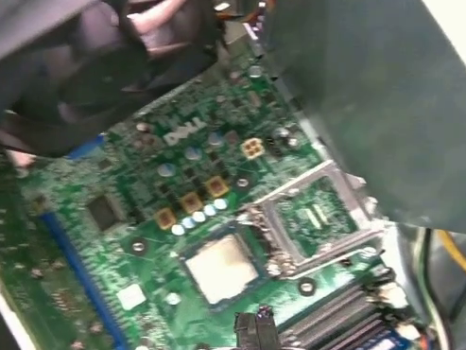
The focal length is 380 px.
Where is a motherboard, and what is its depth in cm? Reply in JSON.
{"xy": [201, 213], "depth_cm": 22.5}
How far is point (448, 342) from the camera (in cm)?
21.9
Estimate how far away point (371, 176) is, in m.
0.201
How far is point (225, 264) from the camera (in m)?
0.225
